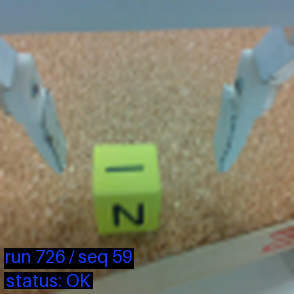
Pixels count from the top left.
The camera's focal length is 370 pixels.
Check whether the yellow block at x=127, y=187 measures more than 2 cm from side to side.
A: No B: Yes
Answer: B: Yes
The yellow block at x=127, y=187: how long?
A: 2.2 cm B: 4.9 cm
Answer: B: 4.9 cm
